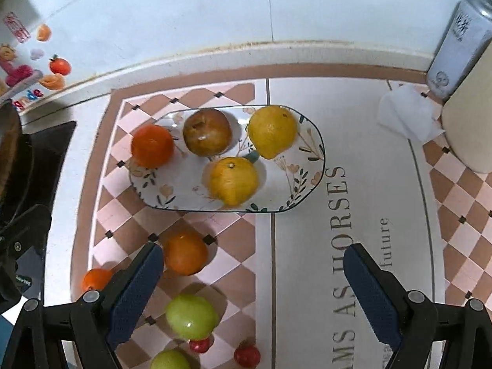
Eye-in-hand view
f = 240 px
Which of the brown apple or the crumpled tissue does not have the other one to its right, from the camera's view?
The crumpled tissue.
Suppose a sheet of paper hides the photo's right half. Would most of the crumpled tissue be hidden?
Yes.
